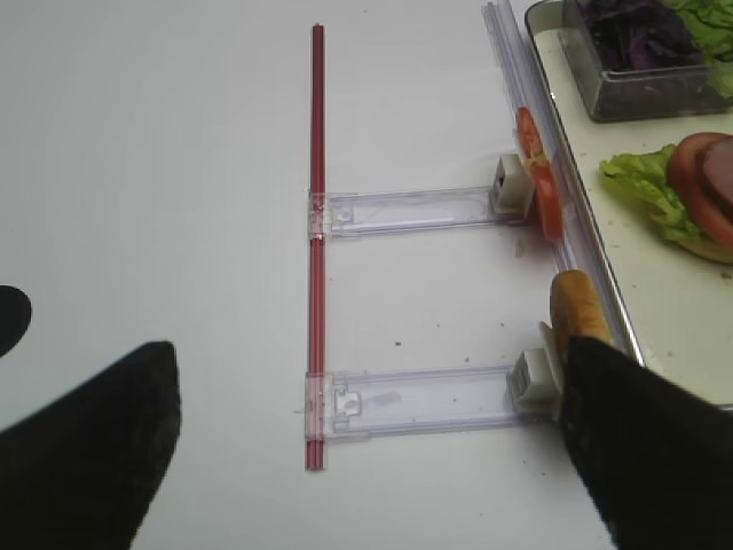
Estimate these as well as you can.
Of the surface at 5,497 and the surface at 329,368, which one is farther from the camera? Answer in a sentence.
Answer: I think the surface at 329,368.
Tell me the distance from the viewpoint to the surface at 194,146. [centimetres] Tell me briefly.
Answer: About 45.4 cm from the camera.
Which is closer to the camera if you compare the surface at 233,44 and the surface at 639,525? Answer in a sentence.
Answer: That's the surface at 639,525.
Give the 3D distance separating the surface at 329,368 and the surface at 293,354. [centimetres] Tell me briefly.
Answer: approx 2.5 cm
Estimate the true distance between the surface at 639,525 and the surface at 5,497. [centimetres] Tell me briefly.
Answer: Just about 8.3 cm.
